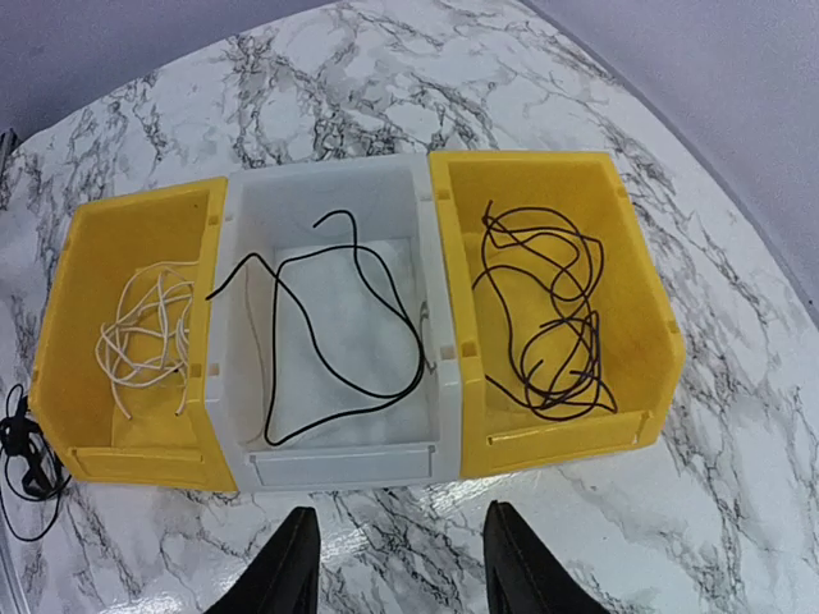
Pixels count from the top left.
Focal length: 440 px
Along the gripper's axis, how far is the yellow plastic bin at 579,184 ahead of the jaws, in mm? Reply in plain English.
Moving straight along its axis, the tool tip reaches the level of the yellow plastic bin at 579,184 after 201 mm.

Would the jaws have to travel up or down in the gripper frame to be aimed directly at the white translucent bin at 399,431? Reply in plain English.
In the tool frame, the vertical direction toward the white translucent bin at 399,431 is down.

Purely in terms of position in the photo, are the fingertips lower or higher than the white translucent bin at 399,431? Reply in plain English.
In the photo, the fingertips appear lower than the white translucent bin at 399,431.

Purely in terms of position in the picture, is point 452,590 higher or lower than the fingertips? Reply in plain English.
In the picture, point 452,590 appears lower than the fingertips.

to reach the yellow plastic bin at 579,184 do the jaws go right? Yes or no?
yes

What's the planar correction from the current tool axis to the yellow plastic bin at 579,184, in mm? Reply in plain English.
The alignment correction needed for the yellow plastic bin at 579,184 in gripper coordinates is 114 mm right and 43 mm up.

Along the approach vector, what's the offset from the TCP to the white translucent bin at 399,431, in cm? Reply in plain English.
Measured along the approach axis, the fingertips are short of the white translucent bin at 399,431 by 13.6 cm.

